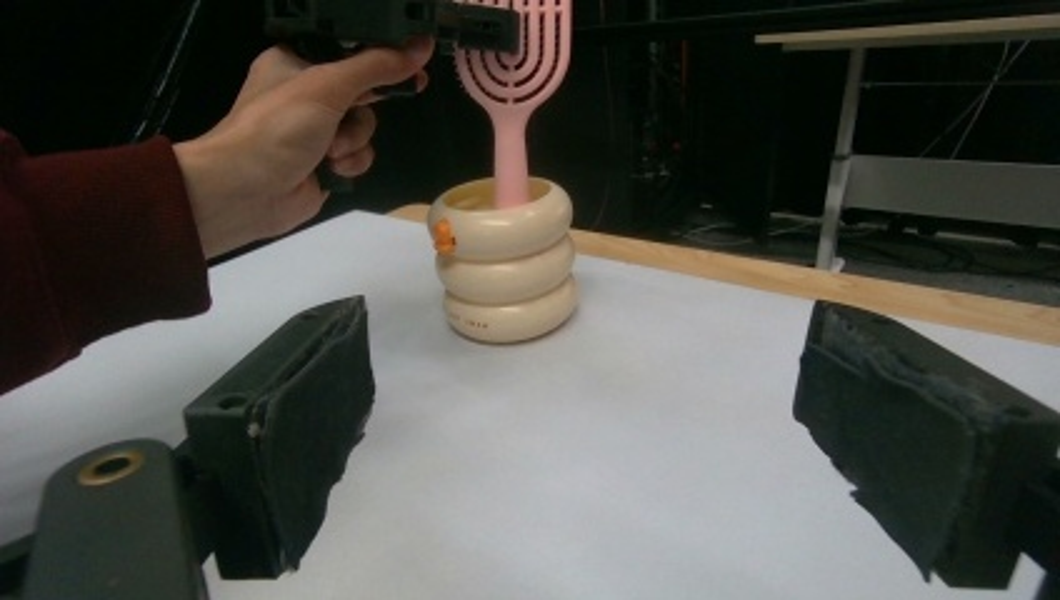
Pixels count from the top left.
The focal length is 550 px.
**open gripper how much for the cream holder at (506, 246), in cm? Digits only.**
9.7

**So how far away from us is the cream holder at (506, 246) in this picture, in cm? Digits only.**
35.3

